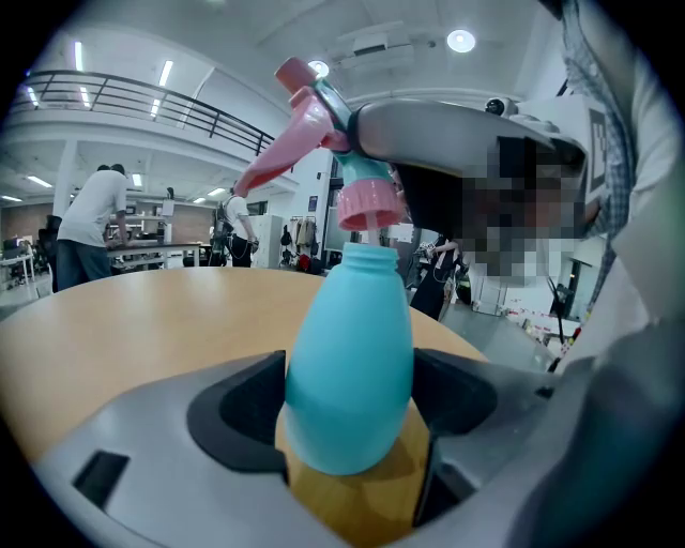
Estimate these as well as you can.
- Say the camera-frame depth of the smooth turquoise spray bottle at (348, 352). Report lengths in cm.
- roughly 6.1 centimetres
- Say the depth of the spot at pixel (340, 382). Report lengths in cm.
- roughly 5.9 centimetres
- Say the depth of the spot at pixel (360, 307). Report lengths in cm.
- roughly 6.6 centimetres
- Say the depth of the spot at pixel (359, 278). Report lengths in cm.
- roughly 6.9 centimetres
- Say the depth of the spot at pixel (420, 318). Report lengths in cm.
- roughly 34.0 centimetres
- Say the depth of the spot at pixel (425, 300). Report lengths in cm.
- roughly 143.8 centimetres
